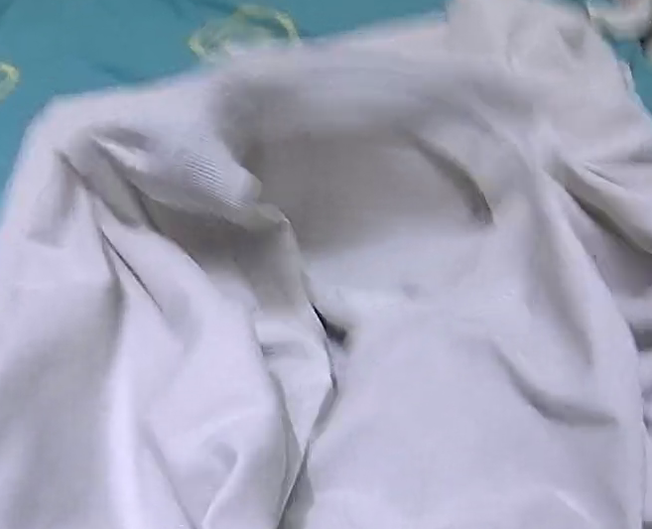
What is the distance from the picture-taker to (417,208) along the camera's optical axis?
22.7 centimetres

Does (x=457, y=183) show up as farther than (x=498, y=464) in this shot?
Yes

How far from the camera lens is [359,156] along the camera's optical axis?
22.5 centimetres

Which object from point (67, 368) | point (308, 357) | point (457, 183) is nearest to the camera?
point (67, 368)

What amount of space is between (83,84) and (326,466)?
376 mm

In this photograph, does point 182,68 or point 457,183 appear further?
point 182,68

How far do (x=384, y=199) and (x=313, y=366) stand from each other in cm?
6.3

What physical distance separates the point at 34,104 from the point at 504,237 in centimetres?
35.8

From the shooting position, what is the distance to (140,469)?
0.517 feet

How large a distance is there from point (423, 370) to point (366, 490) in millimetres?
36

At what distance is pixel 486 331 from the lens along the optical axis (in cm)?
19.2

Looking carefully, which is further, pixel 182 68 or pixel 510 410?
pixel 182 68

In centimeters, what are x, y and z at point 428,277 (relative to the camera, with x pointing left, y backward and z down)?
(-3.0, -21.4, 0.3)

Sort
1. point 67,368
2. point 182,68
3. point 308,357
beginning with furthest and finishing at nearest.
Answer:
point 182,68
point 308,357
point 67,368

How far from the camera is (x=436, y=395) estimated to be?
184mm

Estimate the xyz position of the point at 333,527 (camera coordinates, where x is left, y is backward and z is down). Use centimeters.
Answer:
(-0.3, -16.1, 5.9)

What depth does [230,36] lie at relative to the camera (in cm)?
50.0

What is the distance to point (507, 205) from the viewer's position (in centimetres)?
21.6

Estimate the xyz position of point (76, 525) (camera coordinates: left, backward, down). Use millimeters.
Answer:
(53, -145, 55)

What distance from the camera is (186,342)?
0.581ft

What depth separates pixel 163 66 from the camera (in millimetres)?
475

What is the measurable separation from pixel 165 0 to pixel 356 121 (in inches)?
16.13

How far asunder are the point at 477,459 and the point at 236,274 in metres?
0.08
